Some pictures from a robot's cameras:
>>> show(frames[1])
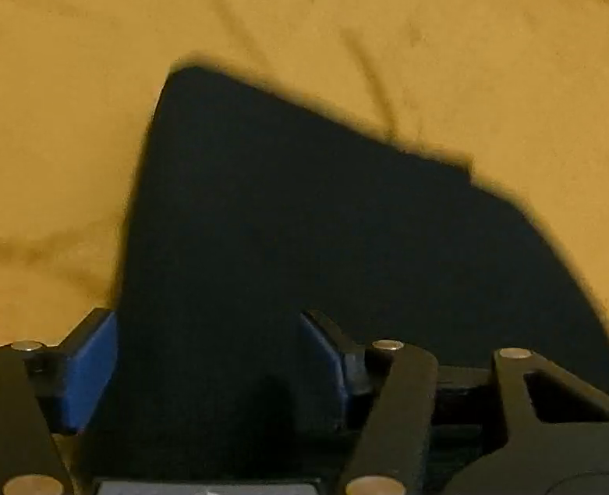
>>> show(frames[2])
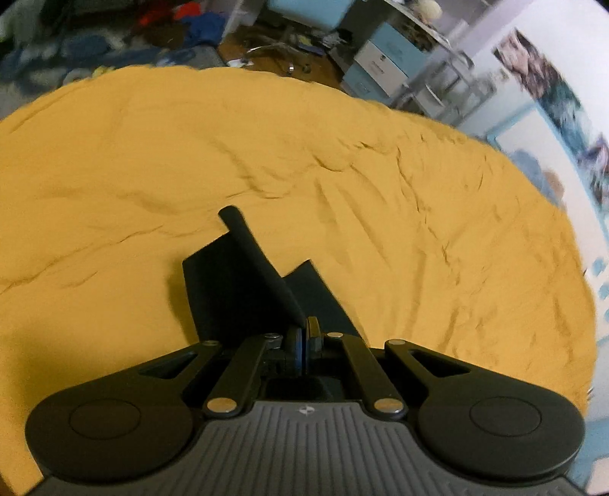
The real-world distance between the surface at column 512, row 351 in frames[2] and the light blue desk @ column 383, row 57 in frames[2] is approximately 169.1 centimeters.
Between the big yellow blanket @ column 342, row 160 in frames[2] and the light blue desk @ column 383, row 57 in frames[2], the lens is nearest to the big yellow blanket.
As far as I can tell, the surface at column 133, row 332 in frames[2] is 18.4 centimeters from the camera.
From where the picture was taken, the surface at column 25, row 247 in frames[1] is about 20.0 centimeters away.
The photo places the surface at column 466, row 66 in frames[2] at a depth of 113.7 centimeters.
